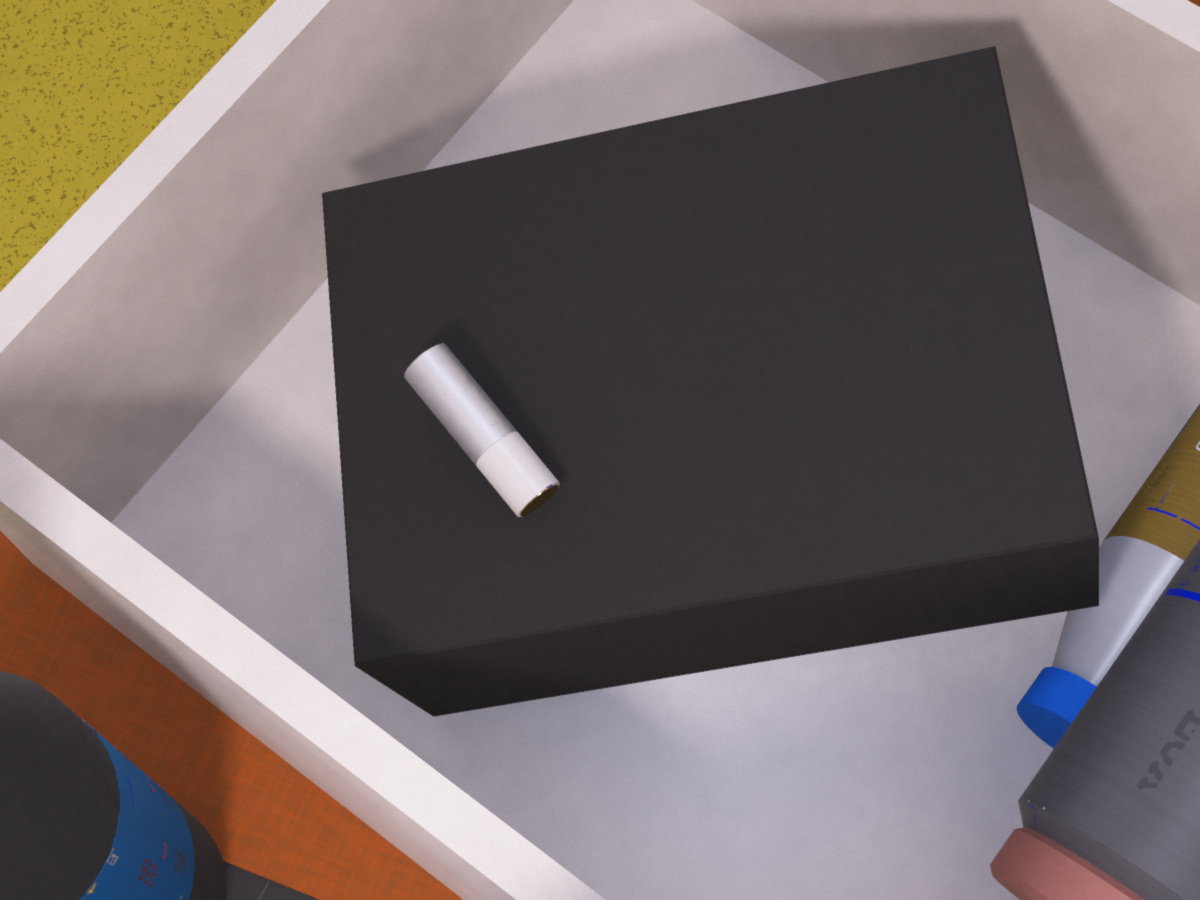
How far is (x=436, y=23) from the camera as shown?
61.5 centimetres

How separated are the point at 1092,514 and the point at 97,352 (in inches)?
10.83

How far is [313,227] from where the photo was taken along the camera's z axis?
625 mm

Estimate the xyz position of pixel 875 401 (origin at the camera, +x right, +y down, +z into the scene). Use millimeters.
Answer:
(72, -13, 521)

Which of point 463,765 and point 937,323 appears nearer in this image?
point 937,323

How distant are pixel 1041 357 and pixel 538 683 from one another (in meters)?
0.17

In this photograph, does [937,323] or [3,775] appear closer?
[3,775]

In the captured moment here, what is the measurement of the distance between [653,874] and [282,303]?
21.6 centimetres

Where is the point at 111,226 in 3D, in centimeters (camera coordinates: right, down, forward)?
(-13.1, -6.0, 53.1)

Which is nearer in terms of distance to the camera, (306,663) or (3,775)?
(3,775)

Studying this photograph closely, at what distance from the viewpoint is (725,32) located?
68.2cm

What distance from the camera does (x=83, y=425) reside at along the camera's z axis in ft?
1.89

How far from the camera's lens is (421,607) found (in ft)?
1.75

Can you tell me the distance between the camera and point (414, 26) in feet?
1.98

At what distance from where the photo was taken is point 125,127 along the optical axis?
1.66 meters

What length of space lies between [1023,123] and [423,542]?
233 mm

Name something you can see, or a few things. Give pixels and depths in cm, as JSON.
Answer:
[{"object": "battery", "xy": [481, 430], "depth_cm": 52.4}]

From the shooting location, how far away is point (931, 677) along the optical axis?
0.59m
